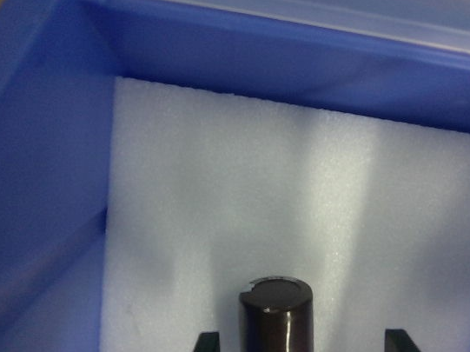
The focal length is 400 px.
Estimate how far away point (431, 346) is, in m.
0.196
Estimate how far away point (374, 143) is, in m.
0.173
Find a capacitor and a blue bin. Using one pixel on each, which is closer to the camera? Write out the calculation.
Capacitor: at (275, 314), depth ≈ 15.7 cm
Blue bin: at (62, 46), depth ≈ 11.8 cm
Comparison: 11.8 < 15.7
Answer: blue bin
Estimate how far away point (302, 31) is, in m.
0.125
